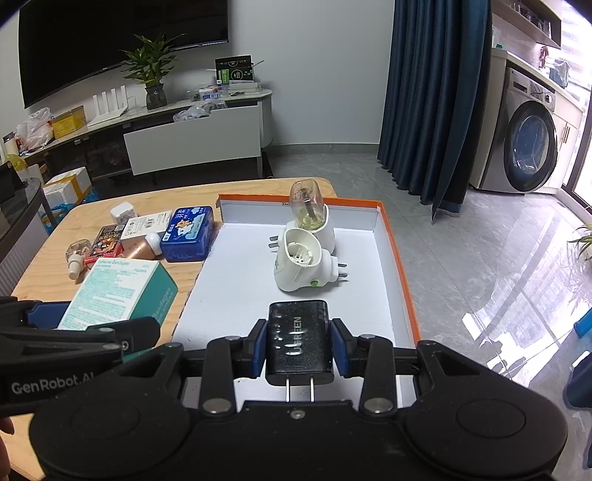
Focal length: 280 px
- Say the depth of the black rectangular wall charger seen at (299, 340). [m] Round it. Leave out the unit.
= 0.13
- distance from camera to the spot at pixel (408, 265)? [m] Round it. Leave out the unit.
= 0.92
- From where this photo was taken, how far away is the spot at pixel (174, 45)? [m] Round it. Leave out the unit.
= 0.99
- distance camera the spot at pixel (355, 156)
[m] Round it. Leave out the unit.
= 1.66
- How far apart are the black rectangular wall charger seen at (299, 340) and the spot at pixel (170, 203) in real space, point to point? [m] Round it. Leave out the unit.
= 0.43
- Which is nearer to us in this shot, the spot at pixel (216, 308) or the spot at pixel (323, 63)?
= spot at pixel (216, 308)
- Which object, the spot at pixel (170, 203) or the spot at pixel (108, 261), has more distance to the camera?
= spot at pixel (170, 203)
- Between the spot at pixel (408, 265) and the spot at pixel (216, 308), what's the distance? [m] Round it. Leave out the unit.
= 0.80
